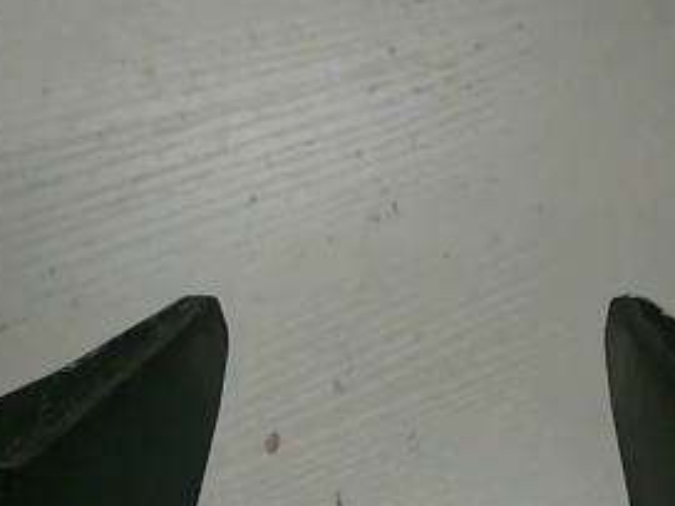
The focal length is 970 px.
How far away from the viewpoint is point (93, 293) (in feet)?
0.885

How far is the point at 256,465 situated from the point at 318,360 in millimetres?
34

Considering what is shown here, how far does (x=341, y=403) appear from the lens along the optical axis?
0.937 feet

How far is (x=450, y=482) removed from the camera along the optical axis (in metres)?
0.292

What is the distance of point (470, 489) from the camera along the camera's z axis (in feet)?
0.965

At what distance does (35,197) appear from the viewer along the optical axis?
0.269 meters

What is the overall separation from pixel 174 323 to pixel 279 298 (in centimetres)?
15.0

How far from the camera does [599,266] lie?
1.045 ft

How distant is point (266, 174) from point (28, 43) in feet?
0.245

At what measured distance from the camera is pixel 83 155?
274mm

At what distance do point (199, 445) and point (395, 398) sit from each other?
152 millimetres

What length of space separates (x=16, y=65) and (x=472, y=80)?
0.139 meters

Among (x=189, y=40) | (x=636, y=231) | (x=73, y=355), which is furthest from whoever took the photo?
(x=636, y=231)

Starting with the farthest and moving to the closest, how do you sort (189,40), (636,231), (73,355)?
1. (636,231)
2. (189,40)
3. (73,355)

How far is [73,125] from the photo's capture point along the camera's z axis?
27.5cm

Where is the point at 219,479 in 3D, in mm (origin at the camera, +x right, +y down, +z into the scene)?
(-32, 62, 272)

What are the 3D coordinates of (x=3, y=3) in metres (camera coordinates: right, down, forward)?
(-0.091, -0.069, 0.274)

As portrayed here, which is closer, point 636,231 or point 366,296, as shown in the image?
point 366,296

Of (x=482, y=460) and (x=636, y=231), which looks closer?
(x=482, y=460)

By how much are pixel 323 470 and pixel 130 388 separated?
17.5 cm

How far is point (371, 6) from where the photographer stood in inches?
12.10

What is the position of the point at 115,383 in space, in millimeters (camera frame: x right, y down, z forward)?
(-24, 14, 110)

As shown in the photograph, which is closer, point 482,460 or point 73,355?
point 73,355
